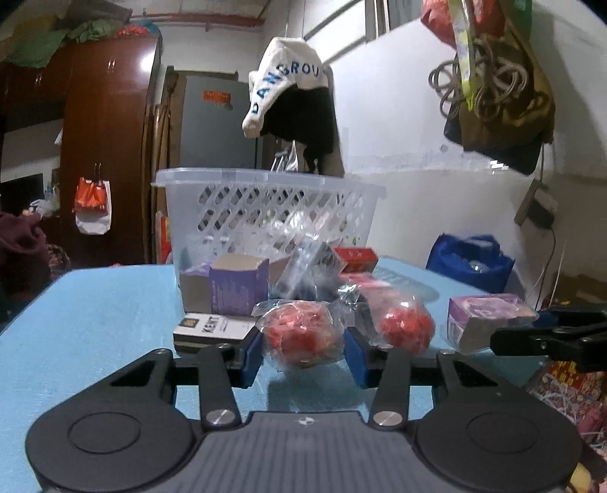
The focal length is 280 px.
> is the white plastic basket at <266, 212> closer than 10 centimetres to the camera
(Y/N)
N.
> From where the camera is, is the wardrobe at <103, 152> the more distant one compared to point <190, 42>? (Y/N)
N.
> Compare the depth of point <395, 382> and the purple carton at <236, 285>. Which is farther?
The purple carton at <236, 285>.
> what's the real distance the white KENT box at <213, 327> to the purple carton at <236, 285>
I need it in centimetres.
Approx. 3.7 centimetres.
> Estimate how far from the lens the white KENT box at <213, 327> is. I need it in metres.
Approx. 0.190 metres.
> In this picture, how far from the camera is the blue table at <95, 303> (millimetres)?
Approx. 234 millimetres.
